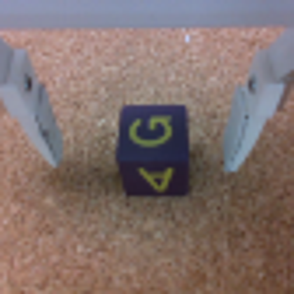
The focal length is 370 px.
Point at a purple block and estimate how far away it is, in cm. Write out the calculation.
Pixel: (152, 152)
Endpoints: (117, 150), (187, 150)
Span in pixels = 187 - 117 = 70 px
Actual span ~ 3.3 cm
Depth = focal length * actual span / span in pixels = 370 * 3.3 / 70 = 17.4 cm
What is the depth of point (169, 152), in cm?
17.1
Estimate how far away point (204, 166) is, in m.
0.222
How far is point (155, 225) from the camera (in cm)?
20.4
